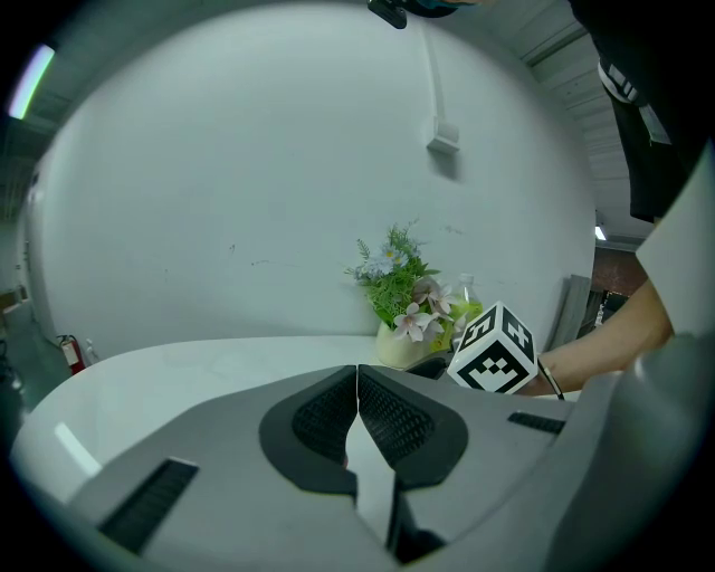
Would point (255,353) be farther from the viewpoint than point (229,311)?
No.
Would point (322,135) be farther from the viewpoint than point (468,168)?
No.
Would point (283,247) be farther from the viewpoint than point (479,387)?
Yes.
